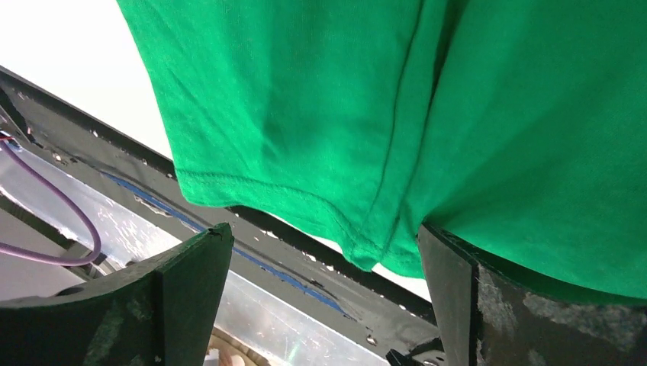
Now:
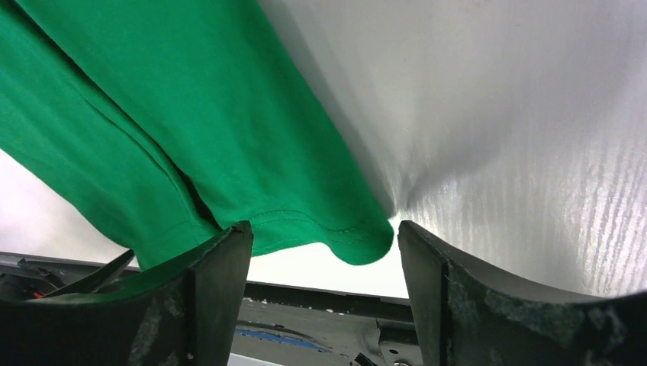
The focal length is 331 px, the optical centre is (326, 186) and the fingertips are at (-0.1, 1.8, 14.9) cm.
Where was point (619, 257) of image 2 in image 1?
out of view
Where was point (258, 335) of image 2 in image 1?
[281, 275]
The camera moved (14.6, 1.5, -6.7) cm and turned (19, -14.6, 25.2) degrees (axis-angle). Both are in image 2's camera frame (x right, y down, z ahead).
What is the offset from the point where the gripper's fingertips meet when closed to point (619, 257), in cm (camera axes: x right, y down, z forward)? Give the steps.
Match in image 1: out of view, so can't triangulate
Depth ≈ 13.3 cm
Right of the camera ≈ 12.0 cm
Down from the camera ≈ 2.9 cm
Offset = (right, down, depth) - fingertips = (12.0, 2.9, 13.3) - (-0.1, 1.8, 14.9) = (12.1, 1.1, -1.6) cm
Between the fingers? no
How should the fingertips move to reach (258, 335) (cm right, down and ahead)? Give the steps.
Match in image 1: (281, 275)
Lens distortion: small
Without the rotation = (281, 275) rotated by (-19, 14.6, -25.2) degrees = (441, 402)
Parallax in x = 441 - 258 = 183 px
Pixels from centre = 441 - 326 = 115 px
Depth = (focal length * move right - pixels from centre * move ahead) / parallax = (331 * 14.6 - 115 * (-6.7)) / 183 = (4832.6 - (-770.5)) / 183 = 5603.1 / 183 = 30.6 cm
Right of the camera = (x - centre x) * depth / focal length = (258 - 326) * 30.6 / 331 = -6.3 cm
Down from the camera = (y - centre y) * depth / focal length = (335 - 186) * 30.6 / 331 = 13.8 cm
Offset = (right, down, depth) - fingertips = (-6.3, 13.8, 30.6) - (-0.1, 1.8, 14.9) = (-6.2, 12.0, 15.7) cm
Between the fingers? no
